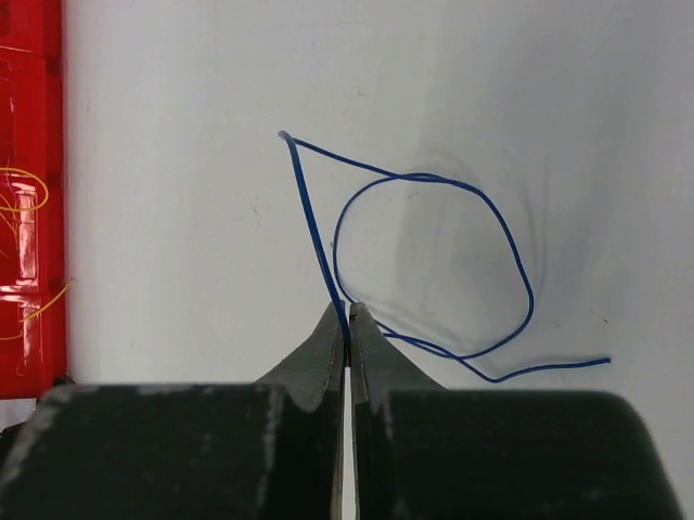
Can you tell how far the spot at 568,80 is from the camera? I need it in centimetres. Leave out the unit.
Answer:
17.2
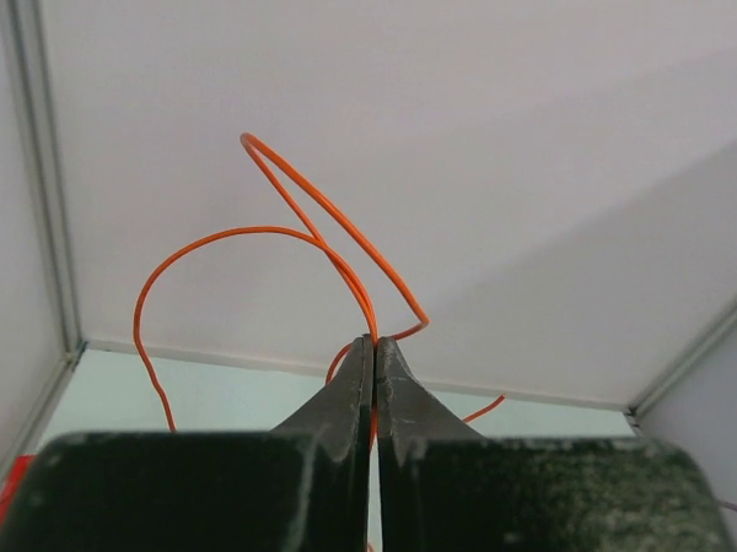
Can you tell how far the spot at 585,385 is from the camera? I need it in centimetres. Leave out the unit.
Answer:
104.7
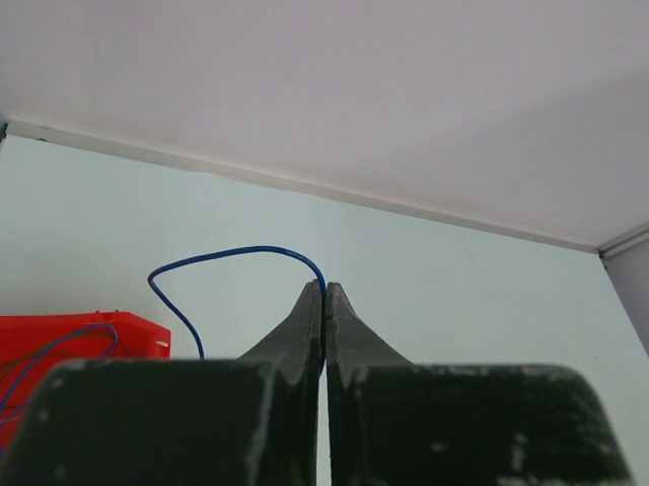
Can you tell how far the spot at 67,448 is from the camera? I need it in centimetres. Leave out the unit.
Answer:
3.0
